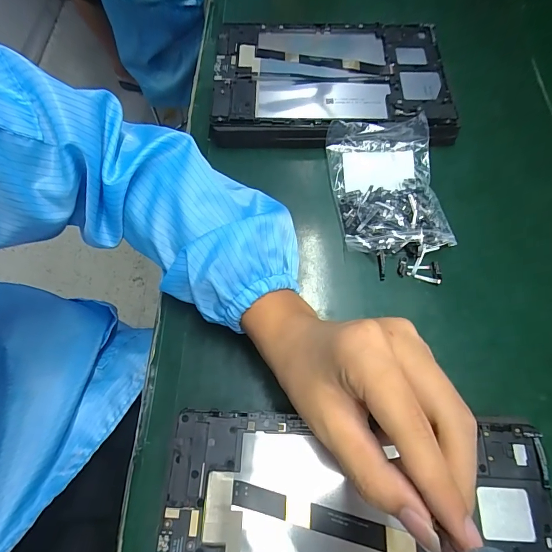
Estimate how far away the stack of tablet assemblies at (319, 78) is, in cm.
38.4
